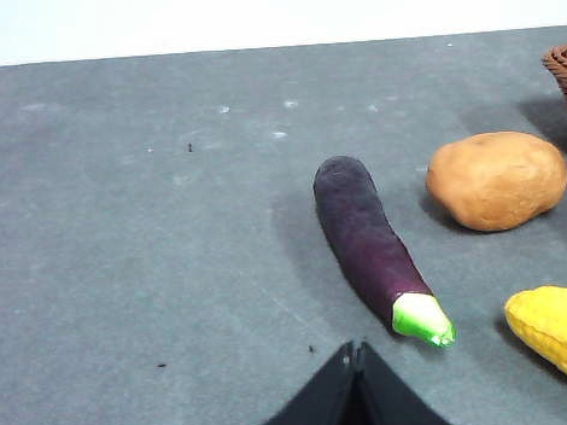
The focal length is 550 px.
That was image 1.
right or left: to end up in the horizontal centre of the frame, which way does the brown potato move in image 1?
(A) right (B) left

B

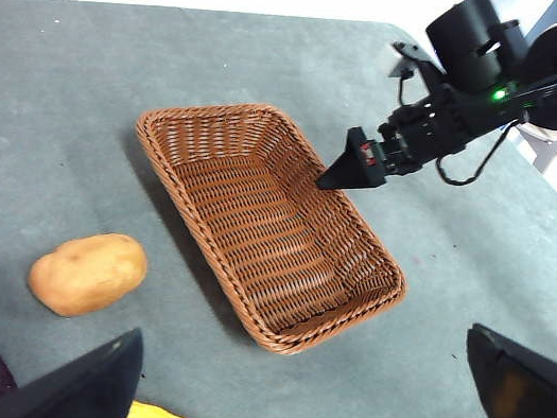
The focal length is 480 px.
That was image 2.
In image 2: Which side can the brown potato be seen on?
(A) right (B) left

B

